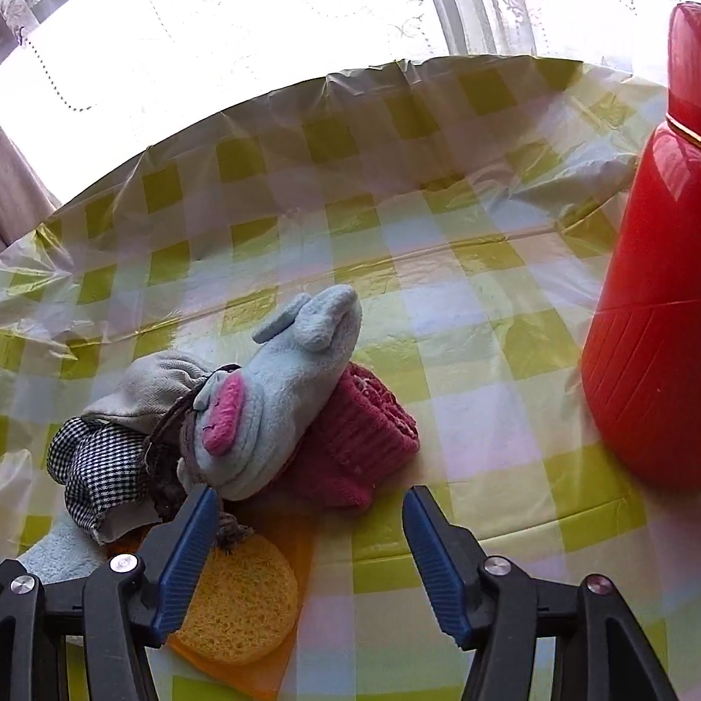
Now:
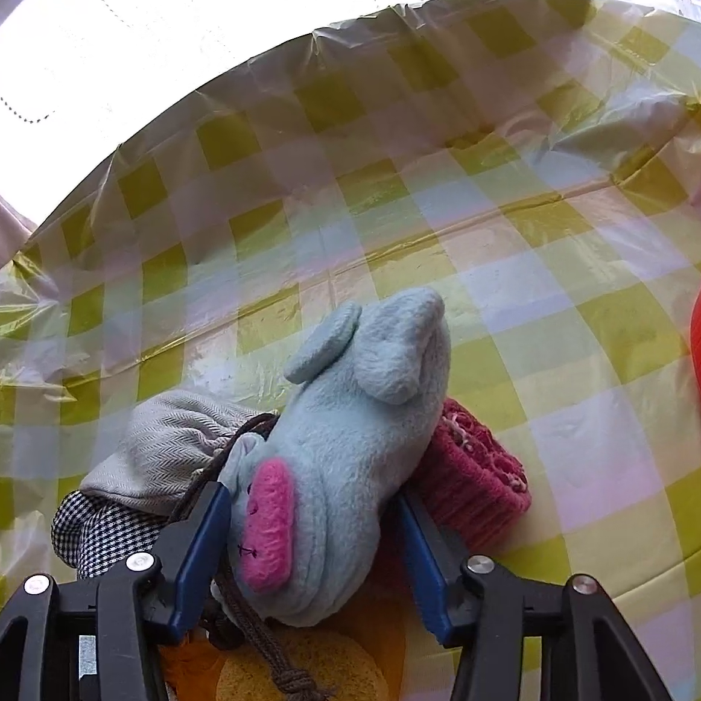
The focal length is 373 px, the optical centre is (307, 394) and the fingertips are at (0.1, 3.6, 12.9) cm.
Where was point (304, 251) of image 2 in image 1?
[287, 260]
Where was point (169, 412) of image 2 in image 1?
[163, 361]
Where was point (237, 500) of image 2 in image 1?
[206, 410]
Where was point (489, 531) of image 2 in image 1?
[376, 455]
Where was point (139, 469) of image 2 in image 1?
[137, 395]
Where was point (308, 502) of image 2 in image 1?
[252, 400]
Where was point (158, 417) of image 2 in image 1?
[155, 362]
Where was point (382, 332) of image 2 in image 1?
[314, 309]
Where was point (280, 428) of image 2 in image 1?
[242, 367]
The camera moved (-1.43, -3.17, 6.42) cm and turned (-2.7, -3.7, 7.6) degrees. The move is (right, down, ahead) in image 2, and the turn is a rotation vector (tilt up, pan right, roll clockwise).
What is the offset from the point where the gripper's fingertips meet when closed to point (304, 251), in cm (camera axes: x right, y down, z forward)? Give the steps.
Same point in image 1: (287, 260)
Lens distortion: too large to triangulate
Depth by eye ≈ 29.7 cm
Right of the camera ≈ -0.3 cm
Down from the camera ≈ -12.1 cm
From the fingertips = (right, down, depth) - fingertips = (-0.3, -12.1, 29.7) - (0.1, 3.6, 12.9) = (-0.4, -15.7, 16.8) cm
Between the fingers? no
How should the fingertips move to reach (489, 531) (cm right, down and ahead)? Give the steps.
Same point in image 1: (376, 455)
Lens distortion: too large to triangulate
Depth by eye ≈ 11.1 cm
Right of the camera ≈ 6.2 cm
Down from the camera ≈ 4.7 cm
From the fingertips = (right, down, depth) - fingertips = (6.2, 4.7, 11.1) - (0.1, 3.6, 12.9) = (6.1, 1.1, -1.8) cm
Between the fingers? no
